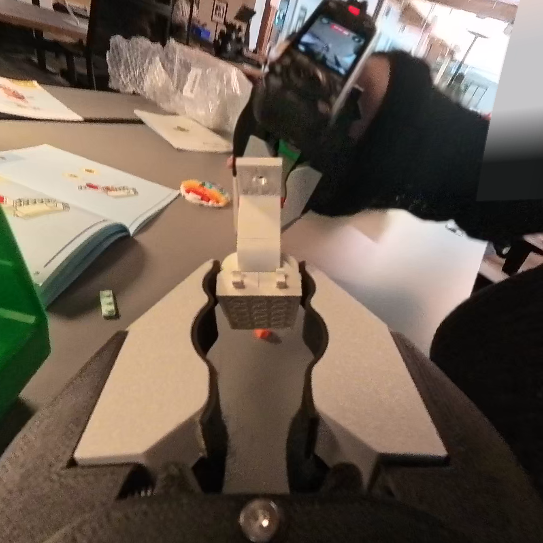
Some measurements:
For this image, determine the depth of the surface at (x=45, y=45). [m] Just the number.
2.036
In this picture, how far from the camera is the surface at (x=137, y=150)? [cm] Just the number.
48.2
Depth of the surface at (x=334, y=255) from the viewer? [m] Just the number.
0.402
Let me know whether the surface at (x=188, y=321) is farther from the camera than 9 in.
No
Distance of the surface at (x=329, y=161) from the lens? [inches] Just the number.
10.6
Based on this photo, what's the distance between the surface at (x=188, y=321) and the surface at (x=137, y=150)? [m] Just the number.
0.462
